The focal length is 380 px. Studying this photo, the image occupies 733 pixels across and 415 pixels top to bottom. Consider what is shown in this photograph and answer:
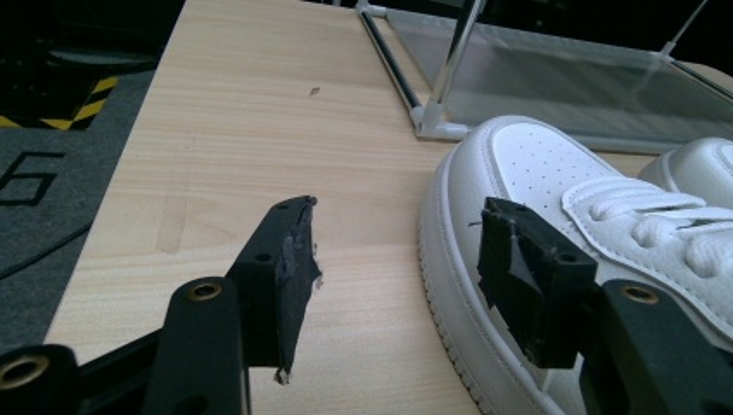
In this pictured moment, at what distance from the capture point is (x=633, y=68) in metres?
0.499

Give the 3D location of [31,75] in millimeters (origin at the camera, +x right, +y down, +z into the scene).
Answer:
(-1081, -429, 1205)

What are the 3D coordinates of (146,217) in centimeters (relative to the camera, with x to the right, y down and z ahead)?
(-10.3, 0.4, 17.5)

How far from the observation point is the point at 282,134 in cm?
24.2

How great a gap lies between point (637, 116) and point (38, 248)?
1.120 metres

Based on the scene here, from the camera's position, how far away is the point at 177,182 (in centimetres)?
19.4

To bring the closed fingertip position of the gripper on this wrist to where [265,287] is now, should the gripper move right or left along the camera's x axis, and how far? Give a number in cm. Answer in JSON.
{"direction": "left", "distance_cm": 2.9}

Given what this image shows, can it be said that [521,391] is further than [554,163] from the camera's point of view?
No

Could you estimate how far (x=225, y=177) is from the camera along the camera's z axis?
0.204 m

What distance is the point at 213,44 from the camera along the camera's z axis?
1.032ft

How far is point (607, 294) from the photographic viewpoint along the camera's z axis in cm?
6.5

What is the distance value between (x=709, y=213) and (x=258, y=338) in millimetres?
145

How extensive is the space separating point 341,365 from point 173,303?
9.3 cm

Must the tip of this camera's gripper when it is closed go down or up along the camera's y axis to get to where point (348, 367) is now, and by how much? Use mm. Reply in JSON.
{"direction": "down", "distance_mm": 53}

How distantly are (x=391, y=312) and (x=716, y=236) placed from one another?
0.367 ft

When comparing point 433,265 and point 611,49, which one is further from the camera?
point 611,49

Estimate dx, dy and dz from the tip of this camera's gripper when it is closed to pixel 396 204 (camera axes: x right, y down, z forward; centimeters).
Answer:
(0.8, -0.9, 10.1)

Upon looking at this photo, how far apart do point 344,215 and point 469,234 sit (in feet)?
0.241

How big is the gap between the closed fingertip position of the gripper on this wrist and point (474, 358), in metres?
0.063

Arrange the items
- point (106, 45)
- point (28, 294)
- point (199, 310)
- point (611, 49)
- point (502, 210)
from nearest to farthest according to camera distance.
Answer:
point (199, 310)
point (502, 210)
point (611, 49)
point (28, 294)
point (106, 45)

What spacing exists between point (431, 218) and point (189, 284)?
4.95 inches

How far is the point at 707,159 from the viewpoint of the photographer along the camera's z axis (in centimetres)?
21.3

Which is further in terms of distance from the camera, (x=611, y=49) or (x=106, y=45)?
(x=106, y=45)

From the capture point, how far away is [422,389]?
0.142m

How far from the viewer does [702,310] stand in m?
0.093

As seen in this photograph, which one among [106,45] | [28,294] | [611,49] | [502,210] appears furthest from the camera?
[106,45]

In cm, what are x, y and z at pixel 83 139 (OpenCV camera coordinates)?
(-83.6, -20.3, 110.1)
